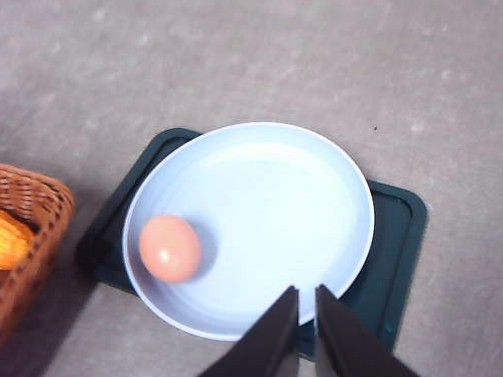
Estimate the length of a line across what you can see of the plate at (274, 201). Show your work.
Real size: about 19.6 cm
Edges: (124, 259), (371, 199)
Size in the image = sqrt((371 - 124)^2 + (259 - 199)^2) = 254 px
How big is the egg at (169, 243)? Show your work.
Real size: about 5.0 cm
Edges: (169, 215), (169, 281)
Size in the image = 281 - 215 = 66 px
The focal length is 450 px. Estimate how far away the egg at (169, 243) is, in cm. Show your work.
Depth = focal length * real size / size in the image = 450 * 5.0 / 66 = 34.1 cm
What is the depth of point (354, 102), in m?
0.476
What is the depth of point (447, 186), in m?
0.414
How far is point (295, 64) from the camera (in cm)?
51.2
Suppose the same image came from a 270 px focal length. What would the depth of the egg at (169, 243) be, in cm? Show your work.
Depth = focal length * real size / size in the image = 270 * 5.0 / 66 = 20.5 cm
